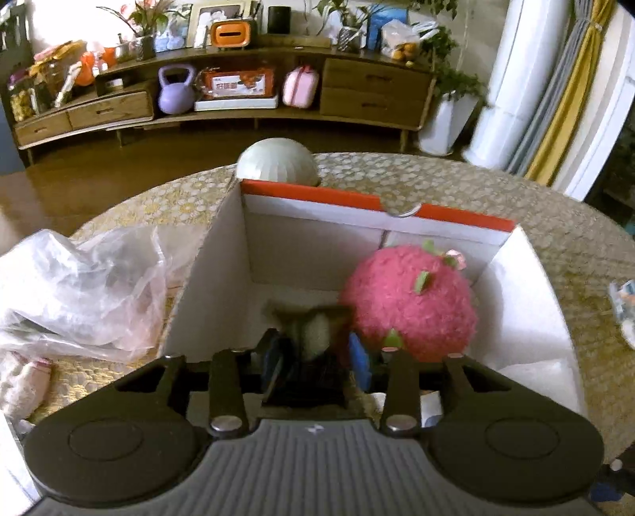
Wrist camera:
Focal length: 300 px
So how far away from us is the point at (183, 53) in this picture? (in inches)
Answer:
about 40.7in
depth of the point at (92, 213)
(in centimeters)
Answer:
about 98.7cm
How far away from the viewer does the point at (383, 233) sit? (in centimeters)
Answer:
about 20.5cm
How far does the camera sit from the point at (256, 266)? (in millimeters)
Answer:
about 243mm
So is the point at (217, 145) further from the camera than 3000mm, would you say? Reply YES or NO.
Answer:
NO
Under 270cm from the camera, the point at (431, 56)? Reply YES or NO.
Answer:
YES
